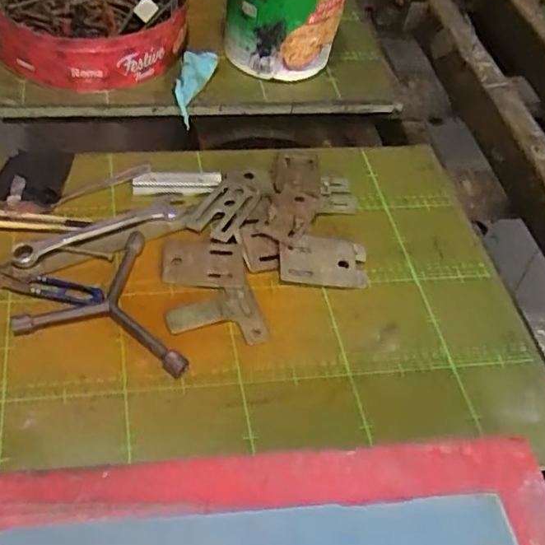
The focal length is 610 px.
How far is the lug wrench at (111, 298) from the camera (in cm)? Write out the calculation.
Opposite edges: (13, 331), (144, 237)
Real size across the line of sight ≈ 15.2 cm
Size in pixels = √((144 - 13)² + (331 - 237)²) = 161 px
Distance = focal length × real size / size in pixels = 610 × 15.2 / 161 = 57.6 cm
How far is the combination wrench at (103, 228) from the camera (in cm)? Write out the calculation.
Opposite edges: (10, 263), (181, 206)
Real size across the line of sight ≈ 18.6 cm
Size in pixels = √((181 - 10)² + (263 - 206)²) = 180 px
Distance = focal length × real size / size in pixels = 610 × 18.6 / 180 = 63.0 cm
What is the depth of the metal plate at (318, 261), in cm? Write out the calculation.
Opposite edges: (279, 251), (365, 260)
Real size across the line of sight ≈ 8.9 cm
Size in pixels = √((365 - 279)² + (260 - 251)²) = 86 px
Distance = focal length × real size / size in pixels = 610 × 8.9 / 86 = 63.1 cm
